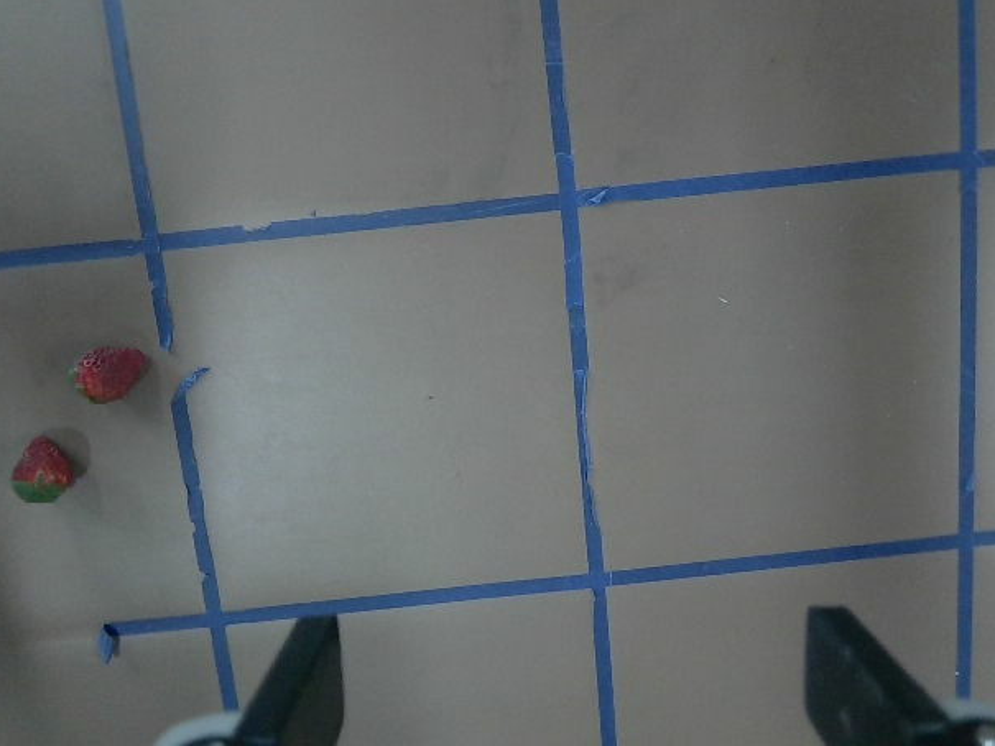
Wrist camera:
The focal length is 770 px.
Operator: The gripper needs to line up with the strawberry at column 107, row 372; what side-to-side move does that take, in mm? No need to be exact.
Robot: 244 left
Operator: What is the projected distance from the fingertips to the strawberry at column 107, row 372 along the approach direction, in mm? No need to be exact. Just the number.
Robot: 274
